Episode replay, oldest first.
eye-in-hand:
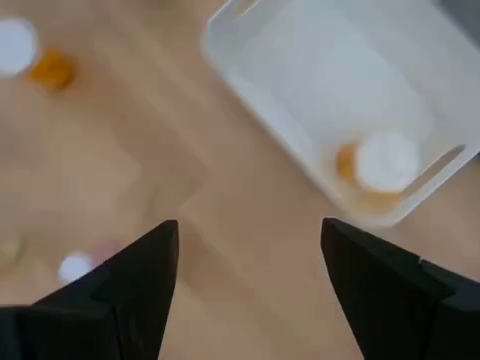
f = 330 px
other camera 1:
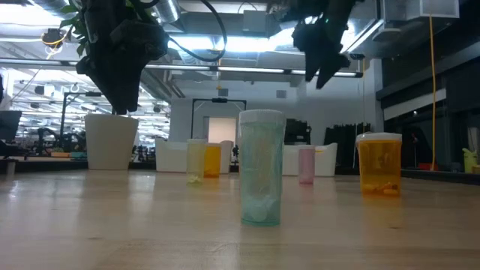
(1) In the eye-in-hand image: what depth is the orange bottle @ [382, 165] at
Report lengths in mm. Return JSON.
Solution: {"result_mm": 235}
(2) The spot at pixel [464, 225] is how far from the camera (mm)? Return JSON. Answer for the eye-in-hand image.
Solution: {"result_mm": 310}
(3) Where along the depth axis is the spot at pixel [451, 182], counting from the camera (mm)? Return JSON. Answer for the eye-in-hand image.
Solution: {"result_mm": 309}
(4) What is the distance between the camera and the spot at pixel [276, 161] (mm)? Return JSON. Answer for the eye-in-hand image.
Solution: {"result_mm": 310}
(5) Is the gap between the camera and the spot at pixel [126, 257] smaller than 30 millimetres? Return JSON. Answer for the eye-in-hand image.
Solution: {"result": false}
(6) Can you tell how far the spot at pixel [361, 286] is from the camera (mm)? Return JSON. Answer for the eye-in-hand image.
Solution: {"result_mm": 82}
